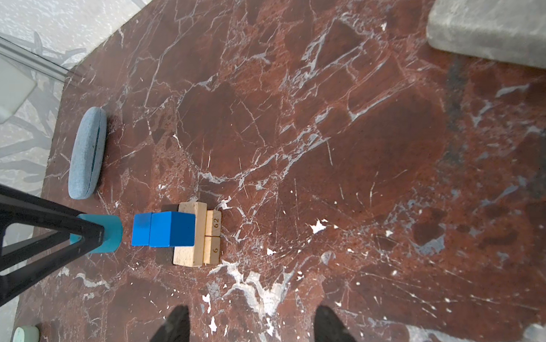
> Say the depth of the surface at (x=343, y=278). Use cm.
19.6 cm
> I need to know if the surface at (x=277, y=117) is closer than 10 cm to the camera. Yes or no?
no
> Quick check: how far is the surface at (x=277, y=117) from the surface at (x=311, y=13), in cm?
10.5 cm
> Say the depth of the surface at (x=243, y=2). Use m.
0.321 m
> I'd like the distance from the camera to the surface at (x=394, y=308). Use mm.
176 mm
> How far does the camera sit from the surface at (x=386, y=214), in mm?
191 mm
